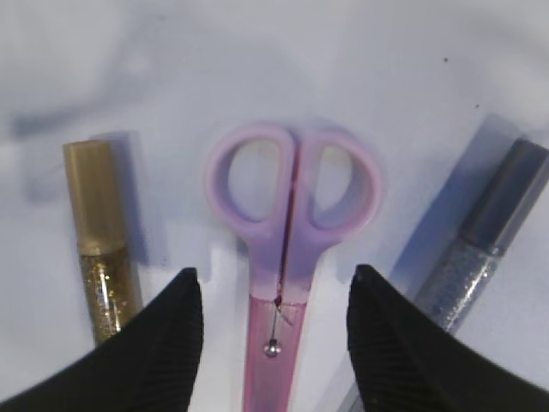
Prompt: Would the tool's pointing direction hit within 3.6 centimeters of the silver glue tube at pixel (487, 233)?
Response: no

Prompt: Along the gripper's forward direction, how far do the fingertips have left to the closed pink scissors in centimetres?
Response: 1.6

Prompt: lateral/vertical alignment correction for the gold glue tube at pixel (101, 245)
I need it in centimetres. Count right and down as positive.
Response: (-5.0, -0.6)

